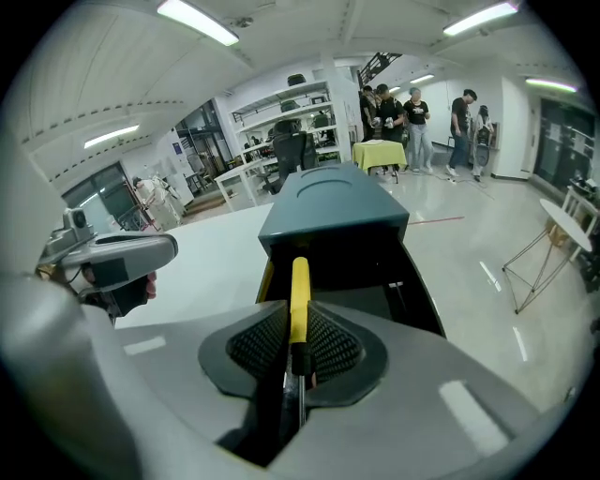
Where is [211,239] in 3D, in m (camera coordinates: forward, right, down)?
(0.316, -0.215, 0.011)

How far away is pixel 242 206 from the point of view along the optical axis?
277.3 cm

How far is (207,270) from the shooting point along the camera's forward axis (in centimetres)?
23.0

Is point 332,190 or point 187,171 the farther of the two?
point 187,171

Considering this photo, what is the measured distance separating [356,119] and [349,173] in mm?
5329

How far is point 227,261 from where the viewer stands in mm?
237

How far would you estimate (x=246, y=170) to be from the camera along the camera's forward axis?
6.663 feet

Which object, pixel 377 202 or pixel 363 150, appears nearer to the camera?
pixel 377 202

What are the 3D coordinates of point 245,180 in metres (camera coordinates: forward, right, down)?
(2.005, -0.819, -0.833)

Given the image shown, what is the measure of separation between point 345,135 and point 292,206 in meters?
3.056

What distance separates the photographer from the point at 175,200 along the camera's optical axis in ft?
11.475

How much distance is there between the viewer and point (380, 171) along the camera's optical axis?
2498mm

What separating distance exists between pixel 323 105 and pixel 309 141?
1027mm

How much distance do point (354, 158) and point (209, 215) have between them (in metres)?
3.320

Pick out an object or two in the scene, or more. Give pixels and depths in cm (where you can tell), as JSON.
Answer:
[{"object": "yellow screwdriver", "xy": [298, 280]}, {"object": "open container", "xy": [418, 298], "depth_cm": 8.3}]

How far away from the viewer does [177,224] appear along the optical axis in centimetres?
331.1

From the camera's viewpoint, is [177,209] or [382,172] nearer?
[382,172]

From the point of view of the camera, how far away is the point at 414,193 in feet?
5.534
